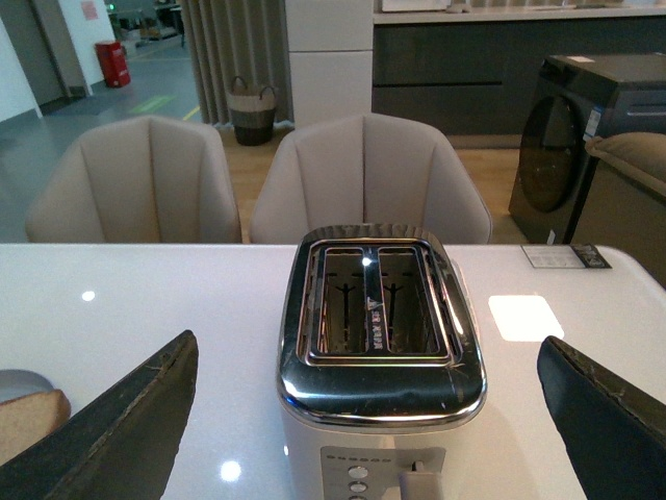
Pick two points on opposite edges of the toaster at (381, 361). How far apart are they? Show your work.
True span ≈ 14.6 cm
Opposite edges: (277, 361), (482, 361)
Span in pixels = 482 - 277 = 205 px
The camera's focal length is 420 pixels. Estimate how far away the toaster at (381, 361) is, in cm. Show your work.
Depth = focal length × true span / span in pixels = 420 × 14.6 / 205 = 29.9 cm
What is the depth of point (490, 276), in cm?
69.8
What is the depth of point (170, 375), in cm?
8.3
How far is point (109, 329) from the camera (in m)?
0.600
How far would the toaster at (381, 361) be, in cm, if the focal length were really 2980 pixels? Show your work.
Depth = focal length × true span / span in pixels = 2980 × 14.6 / 205 = 212.2 cm
